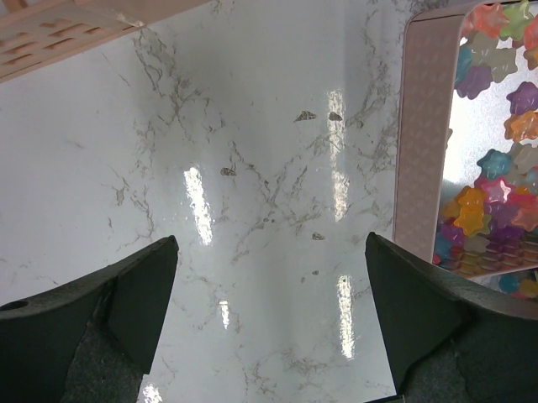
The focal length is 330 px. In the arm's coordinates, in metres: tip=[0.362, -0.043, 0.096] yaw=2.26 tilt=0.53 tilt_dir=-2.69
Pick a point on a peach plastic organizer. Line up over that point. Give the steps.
Peach plastic organizer: at (44, 33)
Going straight down, the gripper lands at: (254, 185)
Error right in the picture ≈ -0.082 m
Error up in the picture ≈ 0.087 m
Picture right, in the arm's axes = (cos(yaw), sin(yaw)) = (cos(2.26), sin(2.26)) = (-0.636, 0.772)
Picture up, in the arm's axes = (-sin(yaw), cos(yaw)) = (-0.772, -0.636)
Move = error right * picture right + error up * picture up = -0.082 * (-0.636, 0.772) + 0.087 * (-0.772, -0.636) = (-0.015, -0.119) m
Target = tip + move = (0.362, -0.043) + (-0.015, -0.119) = (0.347, -0.162) m
Distance to move = sqrt((-0.015)^2 + (-0.119)^2) = 0.120 m
Lined up before the move (within 0.02 m)? 0.120 >= 0.02, so no
